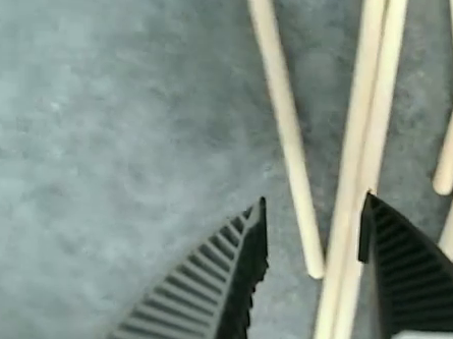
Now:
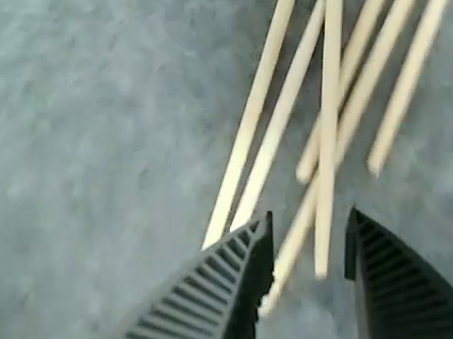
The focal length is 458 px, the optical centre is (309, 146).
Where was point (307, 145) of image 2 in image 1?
[443, 148]
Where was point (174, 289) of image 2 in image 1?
on the gripper
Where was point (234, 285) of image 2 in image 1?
on the gripper
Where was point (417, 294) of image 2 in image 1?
on the gripper
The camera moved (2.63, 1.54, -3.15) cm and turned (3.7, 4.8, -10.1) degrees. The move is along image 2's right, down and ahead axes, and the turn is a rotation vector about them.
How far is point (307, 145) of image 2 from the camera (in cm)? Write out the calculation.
In image 1: (443, 148)
Lens distortion: small
With the camera's turn undone = (443, 148) rotated by (-3.7, -4.8, 10.1) degrees = (398, 197)
Shift in x = 398 - 307 = 91 px
Pixels from centre = 398 - 309 = 89 px
Depth = (focal length * move right - pixels from centre * move ahead) / shift = (458 * 2.63 - 89 * (-3.15)) / 91 = (1204.54 - (-280.35)) / 91 = 1484.89 / 91 = 16.3 cm
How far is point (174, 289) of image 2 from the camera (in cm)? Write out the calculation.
In image 1: it moves with the camera, so can't triangulate
Depth ~ 9.3 cm
